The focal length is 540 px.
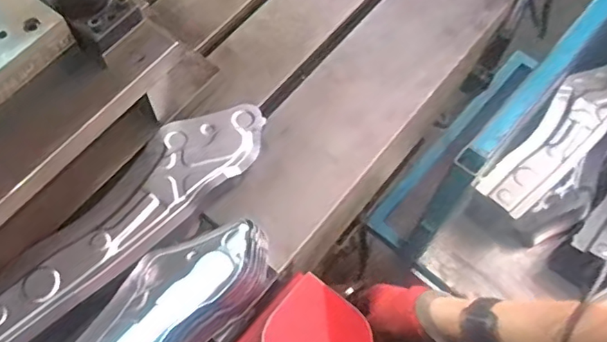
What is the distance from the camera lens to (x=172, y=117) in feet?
2.515

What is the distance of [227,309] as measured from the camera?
58.6 centimetres

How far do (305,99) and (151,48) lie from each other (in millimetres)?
239

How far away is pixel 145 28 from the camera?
65.9 centimetres

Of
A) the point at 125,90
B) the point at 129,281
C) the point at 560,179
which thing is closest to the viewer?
the point at 129,281

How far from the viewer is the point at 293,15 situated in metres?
0.894

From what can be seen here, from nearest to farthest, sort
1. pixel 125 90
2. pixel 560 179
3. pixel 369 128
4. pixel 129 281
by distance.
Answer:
pixel 129 281 → pixel 125 90 → pixel 369 128 → pixel 560 179

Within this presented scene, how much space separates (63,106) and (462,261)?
0.871 m

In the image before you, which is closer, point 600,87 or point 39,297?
point 39,297

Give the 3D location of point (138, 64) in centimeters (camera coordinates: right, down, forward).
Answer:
(-21.0, -13.4, 66.4)

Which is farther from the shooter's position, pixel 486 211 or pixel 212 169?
pixel 486 211

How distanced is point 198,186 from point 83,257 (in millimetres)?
168

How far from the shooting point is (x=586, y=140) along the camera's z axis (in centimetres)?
116.1

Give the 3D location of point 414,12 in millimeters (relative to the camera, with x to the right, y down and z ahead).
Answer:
(181, -263, 923)

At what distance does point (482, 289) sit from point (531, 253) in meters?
0.143

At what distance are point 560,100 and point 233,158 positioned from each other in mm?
779

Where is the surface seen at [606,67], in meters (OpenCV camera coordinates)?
(0.645, -0.221, 1.227)

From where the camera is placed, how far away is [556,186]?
45.37 inches

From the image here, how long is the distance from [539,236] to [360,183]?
54.6 centimetres

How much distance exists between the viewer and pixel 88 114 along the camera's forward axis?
0.642 meters

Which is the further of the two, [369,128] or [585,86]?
[585,86]

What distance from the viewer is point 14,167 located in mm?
608

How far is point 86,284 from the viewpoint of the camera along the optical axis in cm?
62.9
